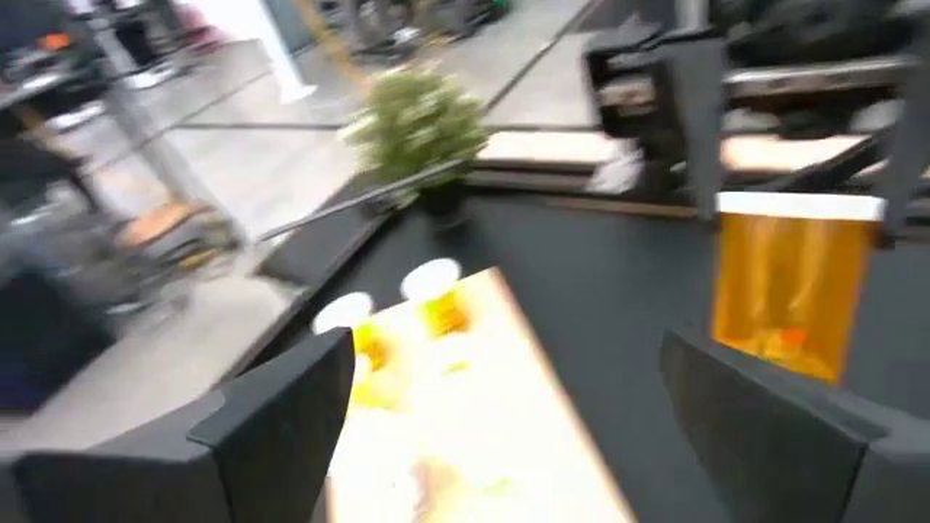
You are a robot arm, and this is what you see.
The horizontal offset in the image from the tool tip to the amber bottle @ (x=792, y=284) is 9 cm to the right.
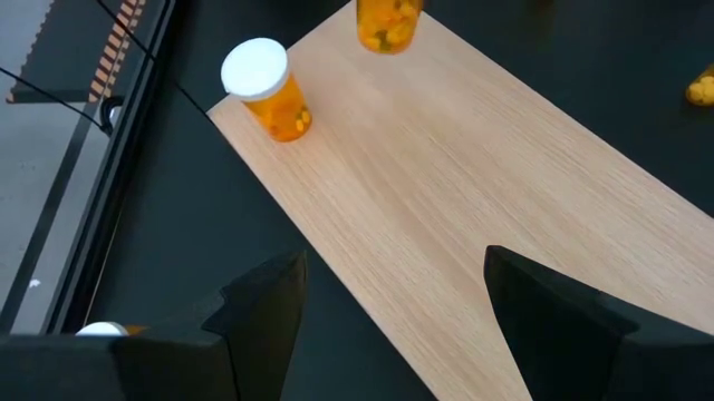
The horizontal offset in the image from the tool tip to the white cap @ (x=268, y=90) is 7 cm to the left.
